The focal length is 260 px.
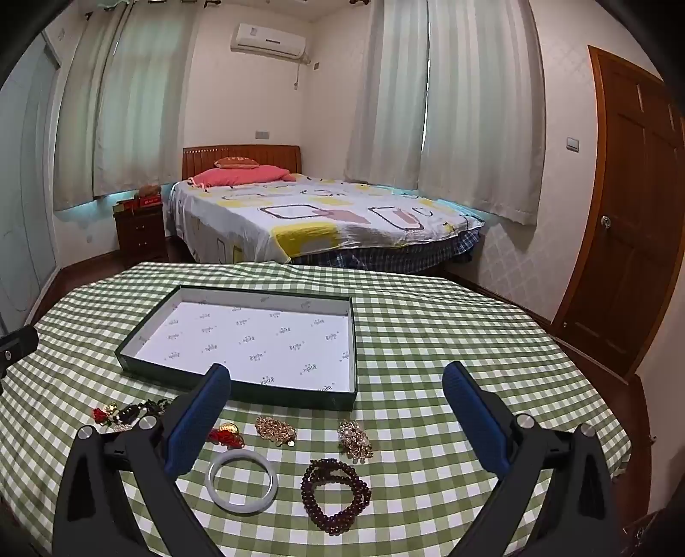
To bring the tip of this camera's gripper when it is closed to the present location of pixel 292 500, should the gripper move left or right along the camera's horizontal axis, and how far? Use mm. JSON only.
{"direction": "left", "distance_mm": 39}

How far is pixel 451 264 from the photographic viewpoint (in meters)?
1.782

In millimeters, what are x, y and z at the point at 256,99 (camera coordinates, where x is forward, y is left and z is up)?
(2177, 841, 2101)

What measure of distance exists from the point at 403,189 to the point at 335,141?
102.3cm

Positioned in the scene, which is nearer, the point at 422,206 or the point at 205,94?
the point at 422,206

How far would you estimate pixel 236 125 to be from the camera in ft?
7.205

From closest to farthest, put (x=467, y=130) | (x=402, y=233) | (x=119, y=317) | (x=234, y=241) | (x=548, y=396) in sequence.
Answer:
1. (x=548, y=396)
2. (x=119, y=317)
3. (x=234, y=241)
4. (x=402, y=233)
5. (x=467, y=130)

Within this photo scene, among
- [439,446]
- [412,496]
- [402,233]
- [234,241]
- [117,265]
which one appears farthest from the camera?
[117,265]

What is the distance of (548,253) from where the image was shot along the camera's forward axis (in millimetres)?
1219

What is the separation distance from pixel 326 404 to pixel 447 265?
1.785 metres

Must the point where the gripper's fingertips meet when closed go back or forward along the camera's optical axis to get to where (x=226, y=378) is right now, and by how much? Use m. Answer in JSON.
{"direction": "back", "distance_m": 0.024}

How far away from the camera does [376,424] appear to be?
0.880 ft

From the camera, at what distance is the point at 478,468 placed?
0.206 meters

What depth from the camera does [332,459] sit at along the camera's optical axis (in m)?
0.213

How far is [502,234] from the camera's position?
1432 mm

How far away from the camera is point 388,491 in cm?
19.4

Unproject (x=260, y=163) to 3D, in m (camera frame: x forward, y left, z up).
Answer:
(2.529, 0.794, 1.418)

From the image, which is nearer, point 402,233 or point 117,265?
point 402,233

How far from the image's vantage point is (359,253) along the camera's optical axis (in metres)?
0.889

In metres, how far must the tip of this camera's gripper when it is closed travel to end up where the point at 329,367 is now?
0.224

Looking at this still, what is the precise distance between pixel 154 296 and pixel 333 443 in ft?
1.526

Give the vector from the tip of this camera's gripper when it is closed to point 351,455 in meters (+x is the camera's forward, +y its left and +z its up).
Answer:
(0.102, -0.017, -0.128)

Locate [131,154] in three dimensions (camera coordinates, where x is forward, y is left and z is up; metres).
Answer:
(1.565, 1.805, 1.241)

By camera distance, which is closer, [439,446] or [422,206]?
[439,446]

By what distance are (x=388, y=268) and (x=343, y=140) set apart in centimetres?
185.1

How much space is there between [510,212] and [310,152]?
2.205m

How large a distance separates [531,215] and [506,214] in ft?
0.571
